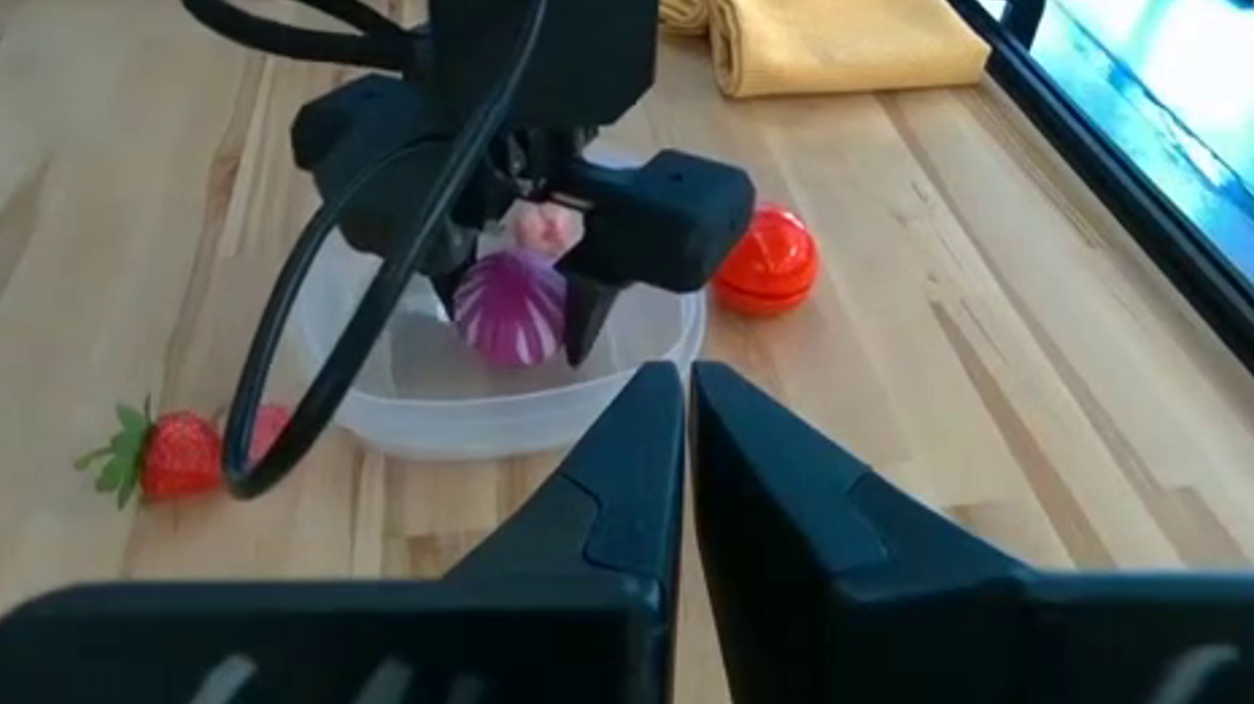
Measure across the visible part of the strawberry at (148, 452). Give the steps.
Actual size ≈ 3.5 cm
Opposite edges: (143, 411), (154, 500)
Size in pixels = √((154 − 143)² + (500 − 411)²) = 90 px
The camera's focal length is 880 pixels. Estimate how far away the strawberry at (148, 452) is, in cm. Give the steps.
Depth = focal length × actual size ÷ size in pixels = 880 × 3.5 ÷ 90 = 34.2 cm
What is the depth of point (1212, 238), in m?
0.470
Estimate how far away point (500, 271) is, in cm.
36.7
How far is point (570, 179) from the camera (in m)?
0.300
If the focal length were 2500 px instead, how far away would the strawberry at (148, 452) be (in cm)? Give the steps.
Depth = focal length × actual size ÷ size in pixels = 2500 × 3.5 ÷ 90 = 97.2 cm
